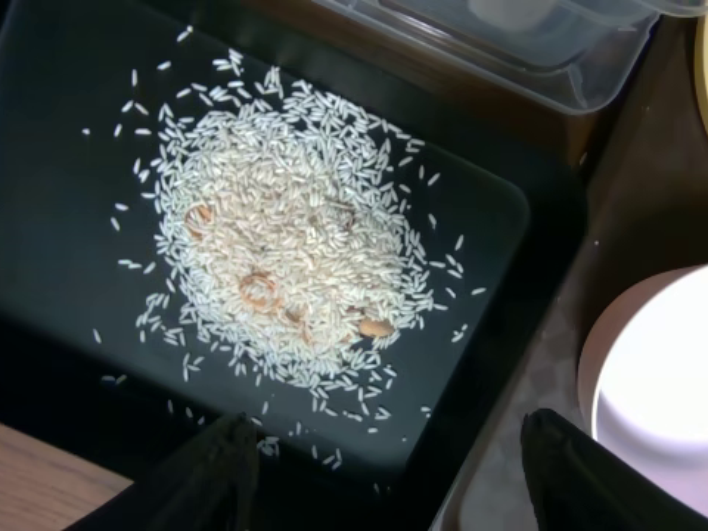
(1) Lateral shift needed to align the end effector with the black tray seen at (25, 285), in centimetres?
Solution: 16.7 centimetres to the left.
(2) how much further does the gripper need to advance to be level with the black tray
Use centimetres.
Solution: About 12.3 centimetres.
